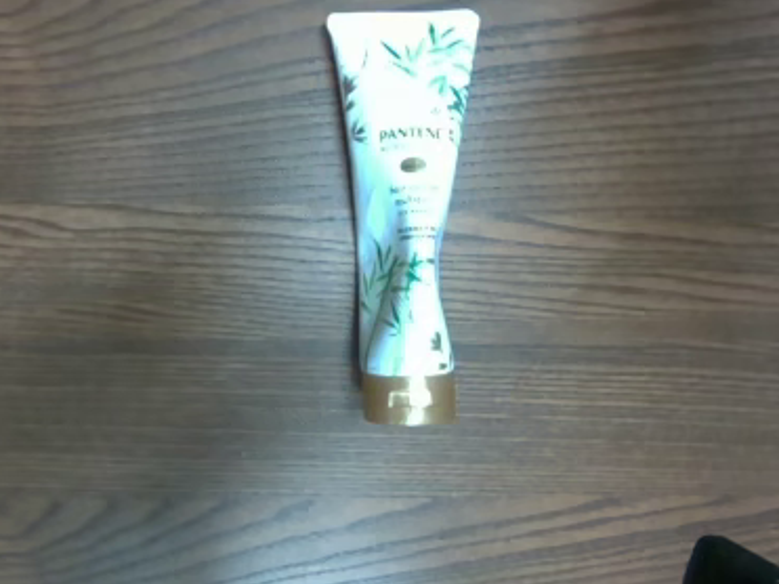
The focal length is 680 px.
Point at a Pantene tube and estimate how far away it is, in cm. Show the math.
Position in the image: (404, 49)
Opposite edges: (403, 13), (403, 423)
Span in the image = 423 − 13 = 410 px
Actual span ≈ 20.9 cm
Depth = focal length × actual span / span in the image = 680 × 20.9 / 410 = 34.7 cm
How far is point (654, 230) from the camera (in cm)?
38.6
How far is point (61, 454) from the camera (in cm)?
37.9
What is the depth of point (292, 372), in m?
0.382
